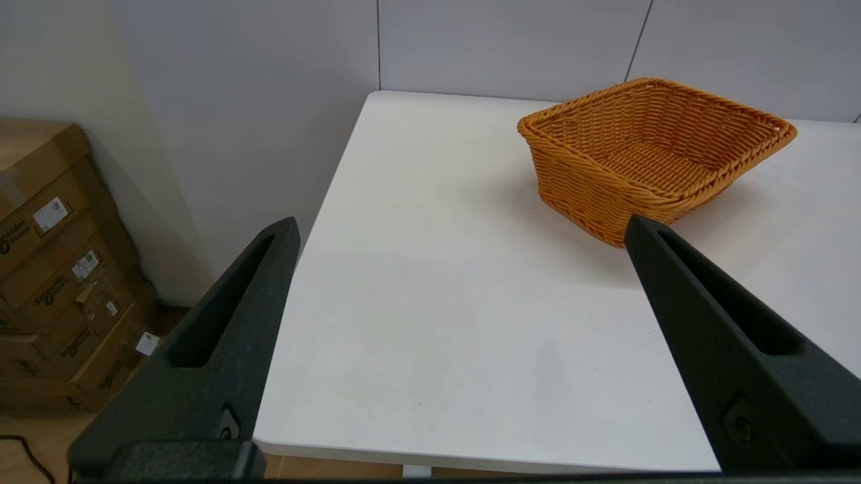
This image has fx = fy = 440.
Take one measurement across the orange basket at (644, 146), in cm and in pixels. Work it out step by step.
True span ≈ 28.3 cm
Edges: (539, 192), (770, 114)
Span in pixels = sqrt((770 - 539)^2 + (192 - 114)^2) = 244 px
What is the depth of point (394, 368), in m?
0.325
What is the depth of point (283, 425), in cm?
28.6
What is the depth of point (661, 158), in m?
0.583
